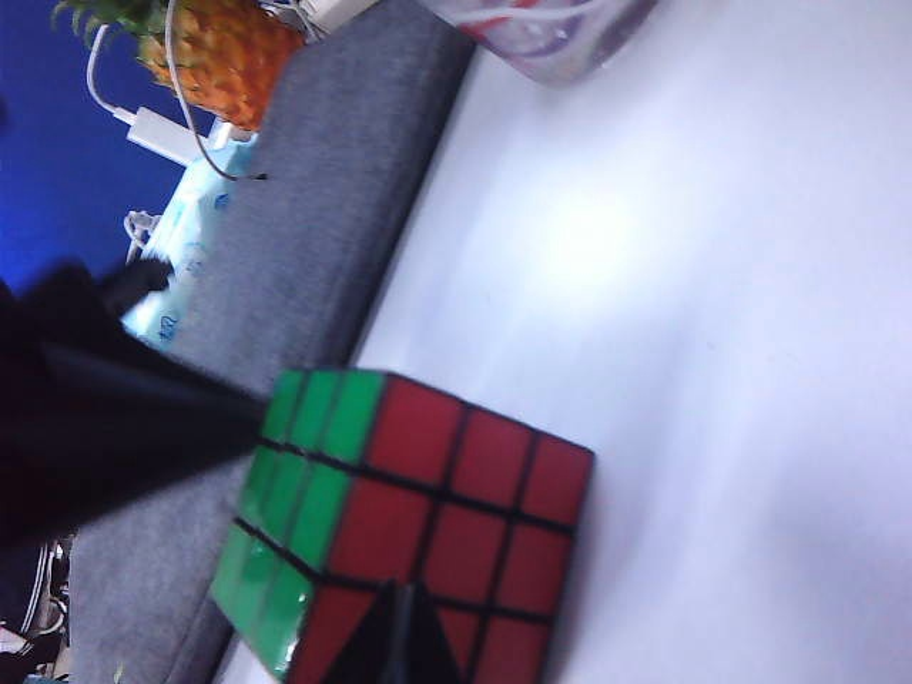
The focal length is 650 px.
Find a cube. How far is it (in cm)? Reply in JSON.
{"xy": [385, 478], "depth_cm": 11.9}
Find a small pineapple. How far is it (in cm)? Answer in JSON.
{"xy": [232, 49], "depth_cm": 49.6}
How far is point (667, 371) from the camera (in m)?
0.144
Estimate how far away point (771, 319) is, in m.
0.128
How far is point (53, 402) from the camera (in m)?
0.167
